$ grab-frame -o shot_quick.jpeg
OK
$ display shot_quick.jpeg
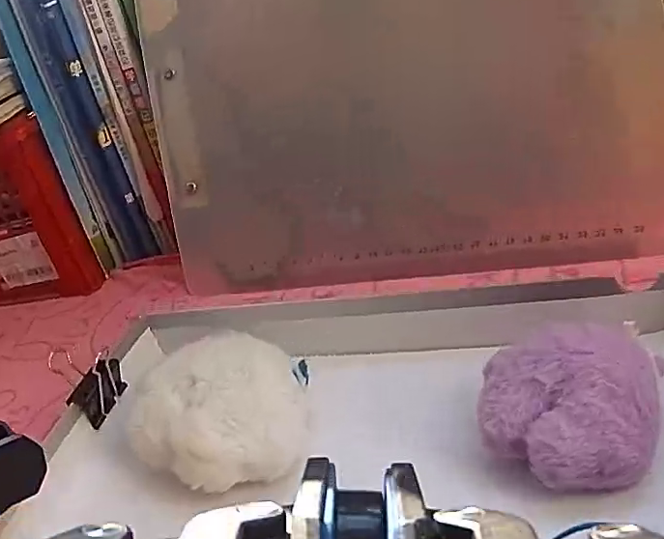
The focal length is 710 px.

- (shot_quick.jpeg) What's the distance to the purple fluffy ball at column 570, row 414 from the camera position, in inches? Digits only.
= 9.6
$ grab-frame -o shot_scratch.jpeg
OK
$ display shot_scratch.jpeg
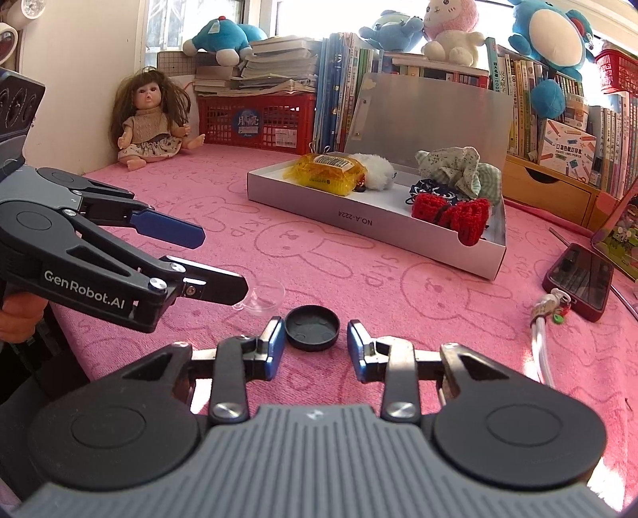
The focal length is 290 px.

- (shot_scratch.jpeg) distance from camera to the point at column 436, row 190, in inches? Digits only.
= 13.5
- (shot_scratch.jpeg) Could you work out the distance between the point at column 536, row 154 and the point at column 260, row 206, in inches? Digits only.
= 21.4
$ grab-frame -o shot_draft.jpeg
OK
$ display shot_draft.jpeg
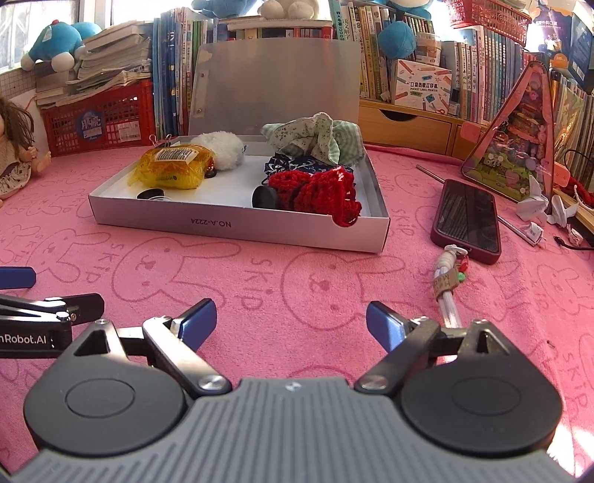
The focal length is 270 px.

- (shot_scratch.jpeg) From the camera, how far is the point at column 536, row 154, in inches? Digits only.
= 17.8
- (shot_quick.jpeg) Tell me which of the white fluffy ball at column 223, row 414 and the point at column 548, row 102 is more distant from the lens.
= point at column 548, row 102
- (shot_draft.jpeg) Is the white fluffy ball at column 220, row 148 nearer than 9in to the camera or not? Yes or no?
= no
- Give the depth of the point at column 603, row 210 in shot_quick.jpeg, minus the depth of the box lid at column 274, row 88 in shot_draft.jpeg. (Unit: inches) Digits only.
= -3.3
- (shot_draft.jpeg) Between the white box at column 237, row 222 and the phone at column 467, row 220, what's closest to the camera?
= white box
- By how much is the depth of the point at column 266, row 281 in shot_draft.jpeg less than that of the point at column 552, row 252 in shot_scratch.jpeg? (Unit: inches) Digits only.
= 4.4
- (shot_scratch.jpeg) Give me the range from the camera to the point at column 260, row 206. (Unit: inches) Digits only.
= 13.8
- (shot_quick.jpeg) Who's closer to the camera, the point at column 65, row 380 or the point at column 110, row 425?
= point at column 110, row 425
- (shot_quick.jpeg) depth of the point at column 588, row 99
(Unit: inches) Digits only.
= 14.2
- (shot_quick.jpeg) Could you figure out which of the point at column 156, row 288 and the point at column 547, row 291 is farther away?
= point at column 156, row 288
